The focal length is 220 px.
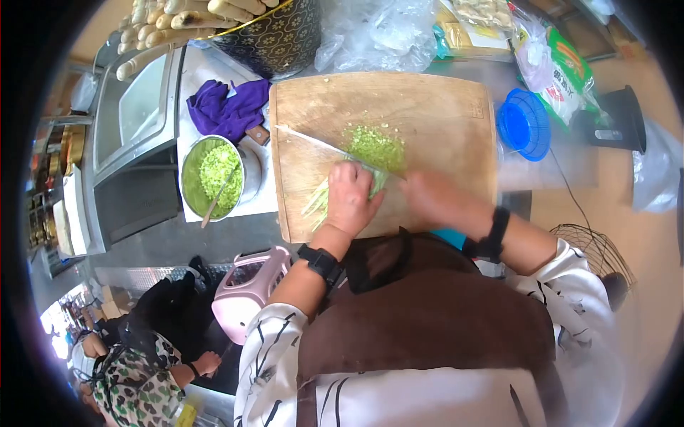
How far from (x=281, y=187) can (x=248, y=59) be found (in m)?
0.254

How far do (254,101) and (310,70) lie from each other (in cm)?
13.7

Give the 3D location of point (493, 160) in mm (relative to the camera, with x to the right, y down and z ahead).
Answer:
(303, -129, 440)

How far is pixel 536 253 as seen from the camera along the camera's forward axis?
0.226 m

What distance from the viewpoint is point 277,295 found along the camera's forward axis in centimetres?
29.9

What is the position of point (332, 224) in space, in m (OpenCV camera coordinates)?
(-0.053, 0.015, 0.367)

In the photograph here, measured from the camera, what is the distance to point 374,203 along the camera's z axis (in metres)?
0.394

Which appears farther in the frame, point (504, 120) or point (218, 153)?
point (504, 120)

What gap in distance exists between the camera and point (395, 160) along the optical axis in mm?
409

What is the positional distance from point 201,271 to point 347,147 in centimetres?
137.3

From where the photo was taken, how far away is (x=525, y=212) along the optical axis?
112.1cm

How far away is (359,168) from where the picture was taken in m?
0.369

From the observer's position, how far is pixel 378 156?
0.397m

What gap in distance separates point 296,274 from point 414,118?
1.172ft

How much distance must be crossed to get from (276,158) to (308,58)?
0.711ft

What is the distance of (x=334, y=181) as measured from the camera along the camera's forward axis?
14.41 inches

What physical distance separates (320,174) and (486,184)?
37.2 cm

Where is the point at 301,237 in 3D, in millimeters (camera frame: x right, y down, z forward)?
(-127, 46, 438)

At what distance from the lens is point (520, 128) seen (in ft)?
1.467
